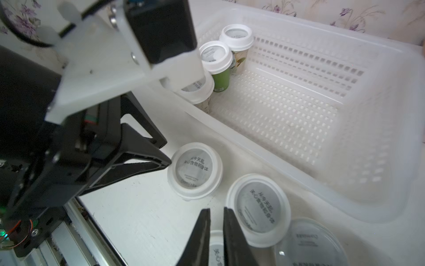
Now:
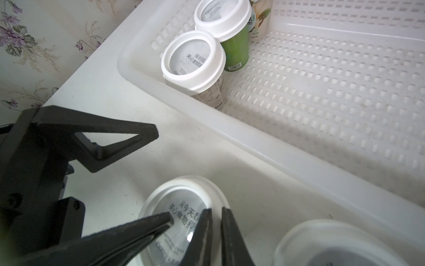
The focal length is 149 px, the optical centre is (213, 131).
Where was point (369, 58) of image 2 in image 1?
[297, 99]
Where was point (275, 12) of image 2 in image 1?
[248, 59]
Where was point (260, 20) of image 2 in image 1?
[238, 63]
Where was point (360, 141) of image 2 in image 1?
[284, 145]
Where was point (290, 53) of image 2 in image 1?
[255, 87]
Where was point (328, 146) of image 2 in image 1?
[267, 146]
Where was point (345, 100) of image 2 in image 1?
[281, 122]
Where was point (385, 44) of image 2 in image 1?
[306, 92]
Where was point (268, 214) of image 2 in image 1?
[229, 183]
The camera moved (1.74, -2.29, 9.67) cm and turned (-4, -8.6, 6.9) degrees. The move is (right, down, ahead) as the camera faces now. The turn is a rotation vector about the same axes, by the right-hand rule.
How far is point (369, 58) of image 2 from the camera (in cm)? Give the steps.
In image 1: (297, 99)
Lens distortion: small, but non-square pixels can throw off triangulation
Estimated depth ≈ 19.0 cm
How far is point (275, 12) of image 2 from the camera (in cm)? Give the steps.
In image 1: (248, 59)
Lens distortion: small, but non-square pixels can throw off triangulation
Estimated depth ≈ 23.9 cm
